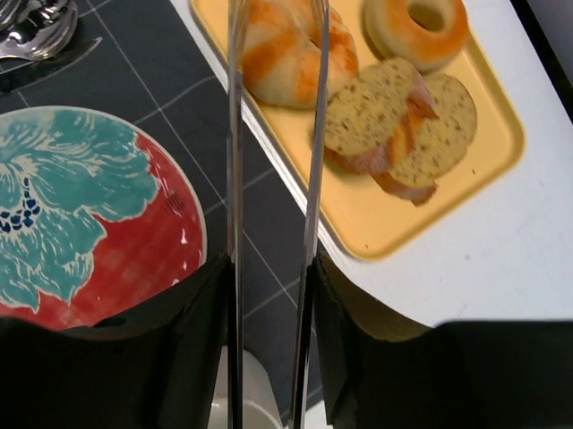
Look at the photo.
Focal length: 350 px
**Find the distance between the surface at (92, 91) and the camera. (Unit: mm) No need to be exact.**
The surface at (92, 91) sits 291 millimeters from the camera.

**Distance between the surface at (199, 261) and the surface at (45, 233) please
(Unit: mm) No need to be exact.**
A string stretched from the surface at (199, 261) to the surface at (45, 233) would measure 126 millimeters.

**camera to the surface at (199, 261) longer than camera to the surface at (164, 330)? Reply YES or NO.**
YES.

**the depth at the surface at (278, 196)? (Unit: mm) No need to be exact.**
In this image, the depth of the surface at (278, 196) is roughly 318 millimeters.

